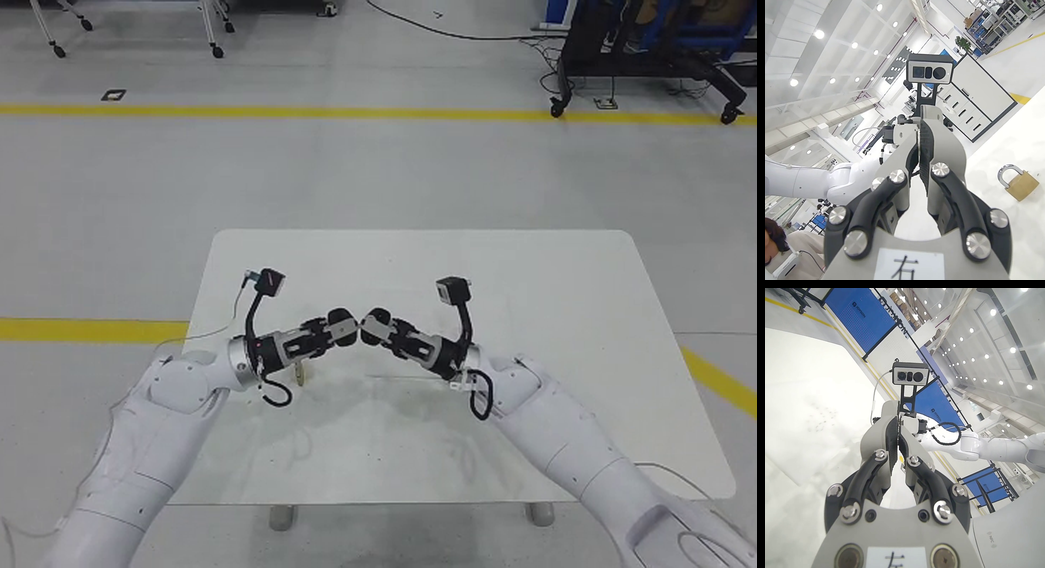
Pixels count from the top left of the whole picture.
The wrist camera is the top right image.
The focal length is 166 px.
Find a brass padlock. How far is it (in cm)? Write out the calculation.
Location: (1018, 180)
Endpoints: (1006, 191), (1025, 170)
Size in the image = sqrt((1025 - 1006)**2 + (191 - 170)**2) = 28 px
Real size ~ 4.5 cm
Distance from the camera = focal length * real size / size in the image = 166 * 4.5 / 28 = 26.7 cm
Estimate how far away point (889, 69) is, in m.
6.397
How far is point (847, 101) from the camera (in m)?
6.547
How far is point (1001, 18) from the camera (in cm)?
516.9
